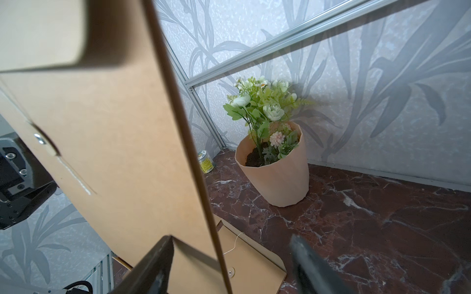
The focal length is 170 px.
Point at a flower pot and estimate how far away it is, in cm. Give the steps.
Position in the image: (280, 180)
Edges: (247, 177), (306, 157)
Size in pixels = √((306 - 247)² + (177 - 157)²) = 62 px
Physical size ≈ 16.3 cm
Distance = focal length × physical size / size in pixels = 170 × 16.3 / 62 = 44.7 cm
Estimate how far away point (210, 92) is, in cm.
80.5
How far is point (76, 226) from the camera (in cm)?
66.7
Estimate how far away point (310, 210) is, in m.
0.459
